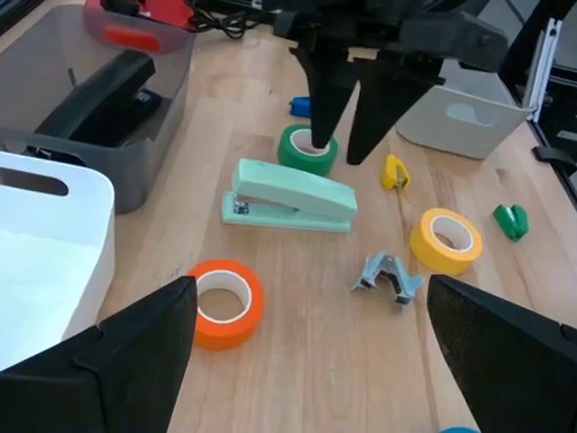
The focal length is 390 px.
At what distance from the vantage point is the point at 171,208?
0.346 m

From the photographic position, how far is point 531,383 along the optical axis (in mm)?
70

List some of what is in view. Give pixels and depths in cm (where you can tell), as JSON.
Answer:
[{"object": "yellow tape", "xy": [448, 236], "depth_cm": 37.9}, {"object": "grey-blue stapler remover", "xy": [391, 277], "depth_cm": 33.1}, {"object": "mint-green stapler", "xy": [290, 199], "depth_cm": 33.2}, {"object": "green tape roll", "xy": [308, 149]}]

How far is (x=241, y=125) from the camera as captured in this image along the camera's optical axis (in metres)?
0.442

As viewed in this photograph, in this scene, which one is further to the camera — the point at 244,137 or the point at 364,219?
the point at 244,137

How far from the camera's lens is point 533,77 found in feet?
1.972

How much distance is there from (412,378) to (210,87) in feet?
1.267

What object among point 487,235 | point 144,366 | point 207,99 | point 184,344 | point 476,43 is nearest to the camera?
point 144,366

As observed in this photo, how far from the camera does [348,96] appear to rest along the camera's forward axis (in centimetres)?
31.6

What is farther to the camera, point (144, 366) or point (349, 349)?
point (349, 349)

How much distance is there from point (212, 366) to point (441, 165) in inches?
14.04

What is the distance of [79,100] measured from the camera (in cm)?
34.0

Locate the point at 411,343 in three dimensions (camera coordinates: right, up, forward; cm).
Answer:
(9.8, -10.1, 31.1)

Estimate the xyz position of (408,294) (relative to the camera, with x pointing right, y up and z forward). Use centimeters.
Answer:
(9.4, -6.1, 31.0)

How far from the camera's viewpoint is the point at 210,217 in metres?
0.349

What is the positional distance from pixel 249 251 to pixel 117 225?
0.113m

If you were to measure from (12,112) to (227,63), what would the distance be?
0.278 metres

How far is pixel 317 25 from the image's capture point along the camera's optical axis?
0.950ft
